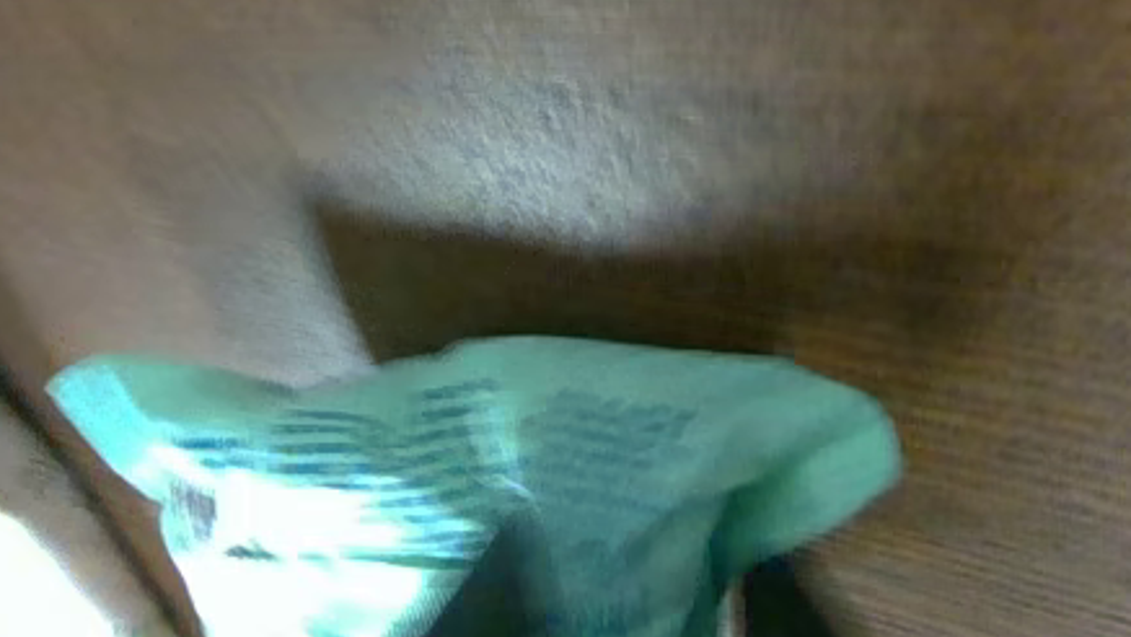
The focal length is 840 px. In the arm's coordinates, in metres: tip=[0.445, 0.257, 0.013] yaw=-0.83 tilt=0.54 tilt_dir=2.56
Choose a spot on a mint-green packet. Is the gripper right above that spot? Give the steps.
Mint-green packet: at (671, 462)
Going straight down, the gripper lands at: (697, 446)
Offset right in the picture: about 0.006 m, ignoring height (the point only appears left of the landing spot because of the viewpoint)
Offset up in the picture: about 0.020 m
Picture right, in the arm's axes = (cos(yaw), sin(yaw)) = (cos(-0.83), sin(-0.83)) = (0.675, -0.738)
Picture up, in the arm's axes = (-sin(yaw), cos(yaw)) = (0.738, 0.675)
Move = offset right * picture right + offset up * picture up = 0.006 * (0.675, -0.738) + 0.020 * (0.738, 0.675) = (0.019, 0.009) m
Goal = tip + move = (0.445, 0.257) + (0.019, 0.009) = (0.464, 0.266) m
Distance to move = sqrt(0.019^2 + 0.009^2) = 0.021 m
Lined up (within 0.02 m)? 0.021 >= 0.02, so no
